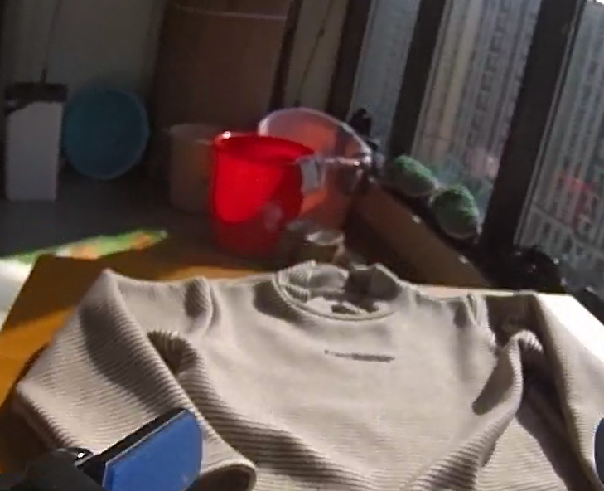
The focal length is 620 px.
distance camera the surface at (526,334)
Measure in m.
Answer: Around 0.496 metres.
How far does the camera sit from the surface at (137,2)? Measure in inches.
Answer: Close to 92.9 inches.
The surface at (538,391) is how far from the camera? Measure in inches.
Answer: Close to 18.4 inches.
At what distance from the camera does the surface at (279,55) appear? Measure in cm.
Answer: Looks like 267.9 centimetres.
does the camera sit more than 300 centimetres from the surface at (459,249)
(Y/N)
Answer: N
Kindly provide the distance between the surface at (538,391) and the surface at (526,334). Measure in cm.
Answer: roughly 5.2 centimetres
